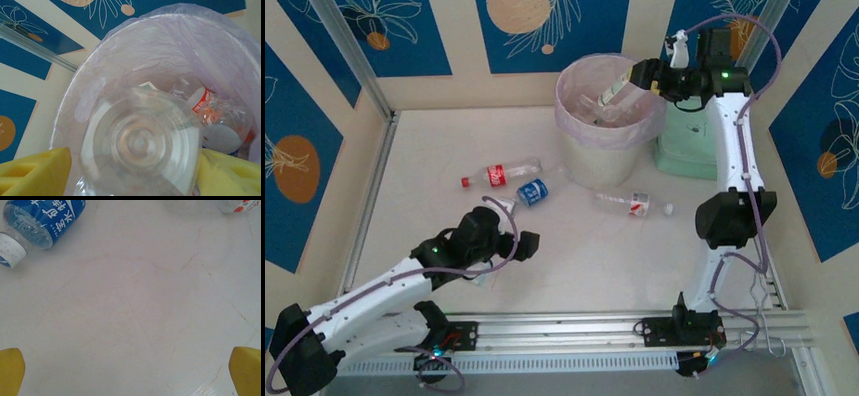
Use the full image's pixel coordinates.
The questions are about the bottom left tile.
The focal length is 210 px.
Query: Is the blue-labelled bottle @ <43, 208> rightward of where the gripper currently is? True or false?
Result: False
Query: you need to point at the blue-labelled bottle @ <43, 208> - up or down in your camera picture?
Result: up
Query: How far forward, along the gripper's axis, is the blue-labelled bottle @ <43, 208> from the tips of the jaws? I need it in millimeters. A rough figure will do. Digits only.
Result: 139
